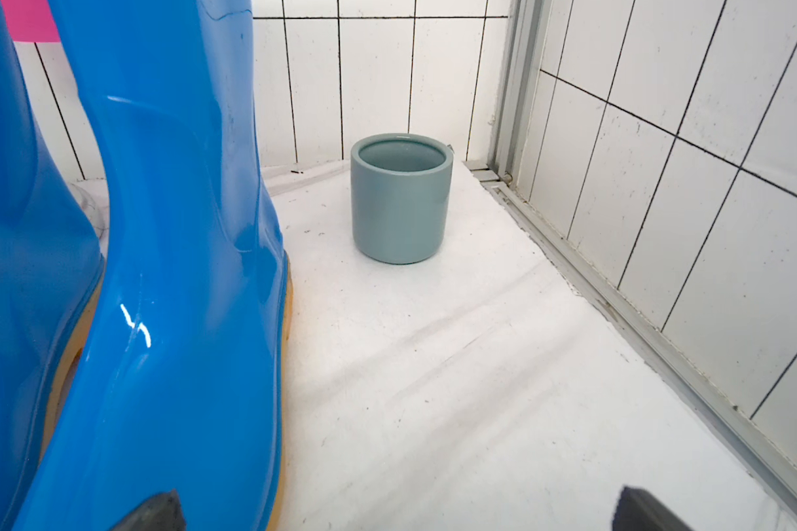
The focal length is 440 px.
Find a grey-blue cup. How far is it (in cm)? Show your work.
Position in the image: (396, 197)
Edge pixels: (401, 133), (401, 263)
Apparent size = 263 - 133 = 130 px
Real size: about 9.8 cm
Depth = focal length * real size / apparent size = 440 * 9.8 / 130 = 33.2 cm
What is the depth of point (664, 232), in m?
0.340
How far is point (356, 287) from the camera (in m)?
0.321
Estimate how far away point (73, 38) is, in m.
0.124
